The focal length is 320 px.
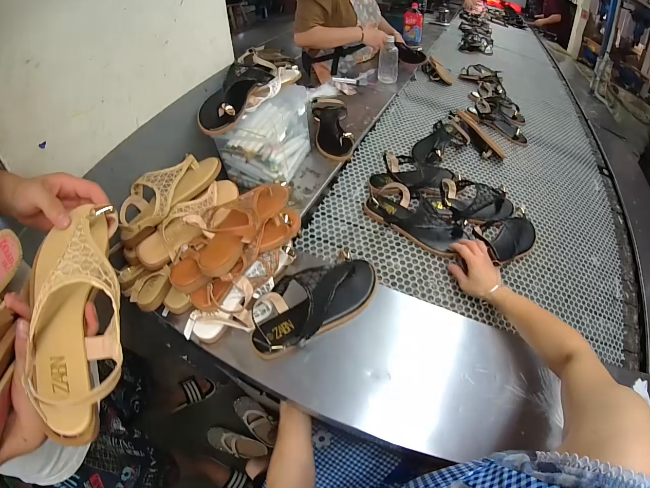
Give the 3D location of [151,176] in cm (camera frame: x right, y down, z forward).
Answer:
(-30.7, -11.8, 48.9)

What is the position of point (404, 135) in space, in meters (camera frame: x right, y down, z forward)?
(0.229, -0.309, 0.847)

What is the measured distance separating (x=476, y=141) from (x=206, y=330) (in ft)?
2.678

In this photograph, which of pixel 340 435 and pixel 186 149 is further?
pixel 186 149

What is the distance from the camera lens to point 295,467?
1.270 ft

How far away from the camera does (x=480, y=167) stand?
753 mm

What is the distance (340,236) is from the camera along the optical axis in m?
0.646

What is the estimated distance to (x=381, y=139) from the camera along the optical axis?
0.823 m

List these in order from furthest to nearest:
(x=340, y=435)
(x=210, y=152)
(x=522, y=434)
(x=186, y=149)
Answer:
(x=210, y=152) > (x=186, y=149) > (x=340, y=435) > (x=522, y=434)

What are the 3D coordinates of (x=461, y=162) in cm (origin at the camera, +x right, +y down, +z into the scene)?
(36.4, -21.4, 76.6)

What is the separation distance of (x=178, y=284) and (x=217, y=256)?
8.2 centimetres

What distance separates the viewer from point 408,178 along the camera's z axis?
70.0 cm

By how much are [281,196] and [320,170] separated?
0.192 metres

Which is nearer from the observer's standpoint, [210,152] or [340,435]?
[340,435]

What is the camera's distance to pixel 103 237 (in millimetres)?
259

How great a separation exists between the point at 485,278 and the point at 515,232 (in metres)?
0.147

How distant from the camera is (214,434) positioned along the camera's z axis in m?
0.960

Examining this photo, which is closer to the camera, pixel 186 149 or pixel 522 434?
pixel 522 434

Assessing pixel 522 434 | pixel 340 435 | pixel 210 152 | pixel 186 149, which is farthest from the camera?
pixel 210 152

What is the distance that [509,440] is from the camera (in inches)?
13.75

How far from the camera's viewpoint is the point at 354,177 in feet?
2.443

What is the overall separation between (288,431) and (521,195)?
0.746 meters

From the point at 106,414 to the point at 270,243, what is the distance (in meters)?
0.443
